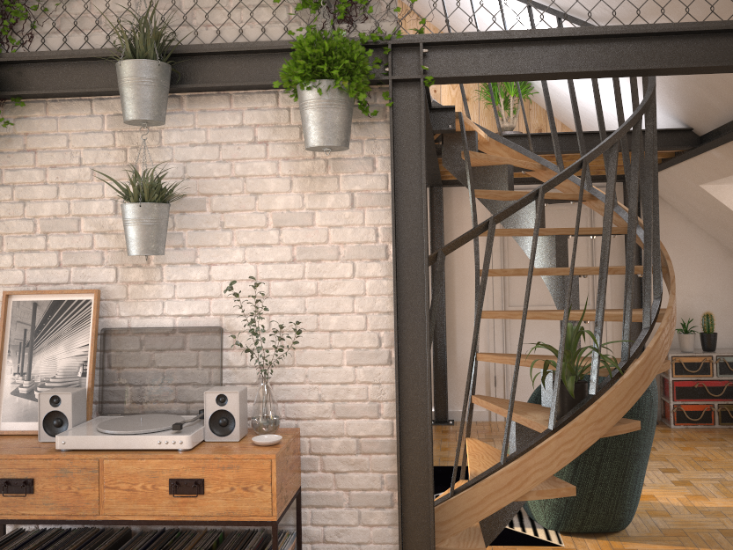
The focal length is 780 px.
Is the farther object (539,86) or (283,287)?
(539,86)

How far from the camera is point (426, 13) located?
7566mm

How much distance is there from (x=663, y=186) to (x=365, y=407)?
5005mm

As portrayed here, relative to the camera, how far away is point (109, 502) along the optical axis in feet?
9.33

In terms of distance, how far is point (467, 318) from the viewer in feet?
25.7

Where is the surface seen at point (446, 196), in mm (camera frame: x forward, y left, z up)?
(7840, -811, 793)

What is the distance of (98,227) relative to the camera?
3.31m

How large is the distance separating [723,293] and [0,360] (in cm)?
659

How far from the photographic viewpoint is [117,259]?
3.30 meters

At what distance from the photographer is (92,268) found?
331 cm

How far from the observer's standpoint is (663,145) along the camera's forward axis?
211 inches

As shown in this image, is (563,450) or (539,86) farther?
(539,86)

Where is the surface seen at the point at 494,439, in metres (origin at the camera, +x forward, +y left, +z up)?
(7.04, -1.15, -1.47)

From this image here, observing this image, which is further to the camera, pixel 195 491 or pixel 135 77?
pixel 135 77

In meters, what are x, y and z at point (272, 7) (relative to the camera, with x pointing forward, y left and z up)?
(3.20, 0.39, 1.11)

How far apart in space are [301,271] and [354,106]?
71 cm

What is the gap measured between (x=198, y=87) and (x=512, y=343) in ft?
17.4

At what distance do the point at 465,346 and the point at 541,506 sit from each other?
130 inches

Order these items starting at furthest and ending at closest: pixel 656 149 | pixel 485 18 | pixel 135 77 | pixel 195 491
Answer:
pixel 485 18 → pixel 656 149 → pixel 135 77 → pixel 195 491

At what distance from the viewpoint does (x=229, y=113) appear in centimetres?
323

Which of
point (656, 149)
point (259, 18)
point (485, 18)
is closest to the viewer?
point (259, 18)

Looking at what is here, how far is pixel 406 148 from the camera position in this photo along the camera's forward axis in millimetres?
3112

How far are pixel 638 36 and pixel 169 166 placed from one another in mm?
1973
